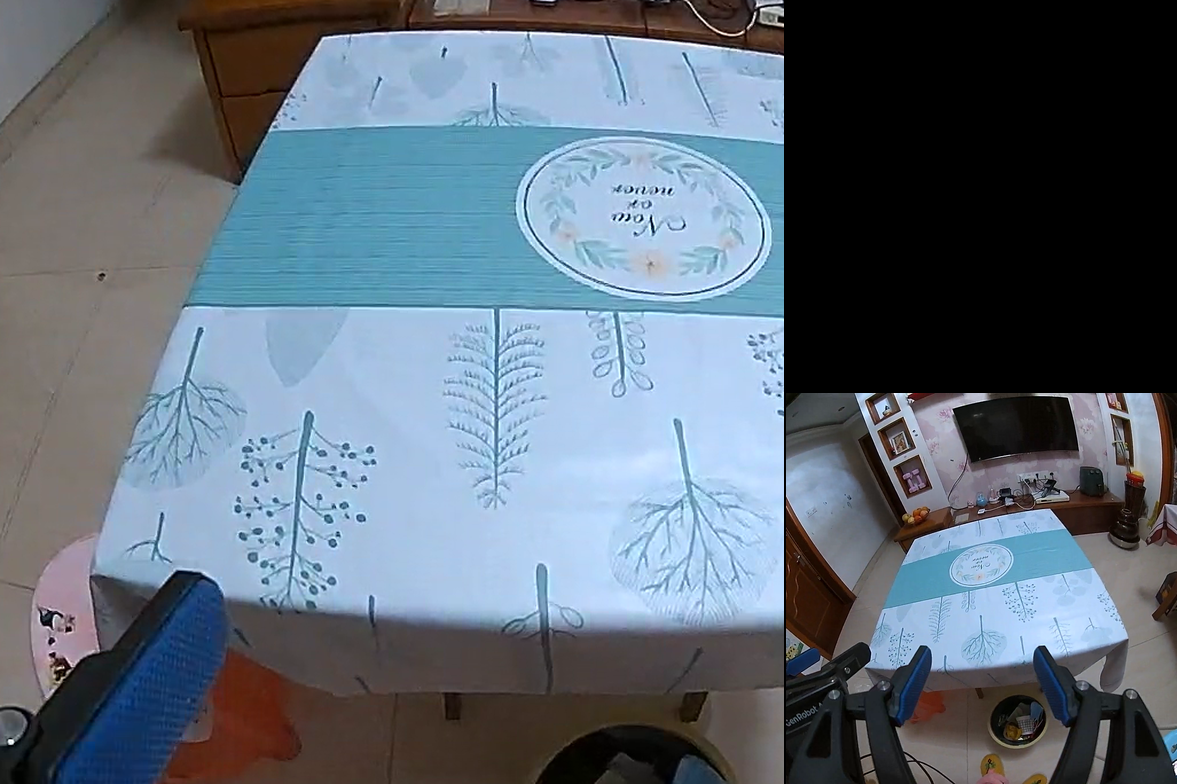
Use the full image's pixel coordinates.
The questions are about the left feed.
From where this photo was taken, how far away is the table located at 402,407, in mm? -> ~422 millimetres
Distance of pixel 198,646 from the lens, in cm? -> ~11 centimetres
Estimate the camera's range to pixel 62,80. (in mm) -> ~2279 millimetres
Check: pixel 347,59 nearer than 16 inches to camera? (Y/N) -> N
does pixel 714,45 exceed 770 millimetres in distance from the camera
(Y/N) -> Y
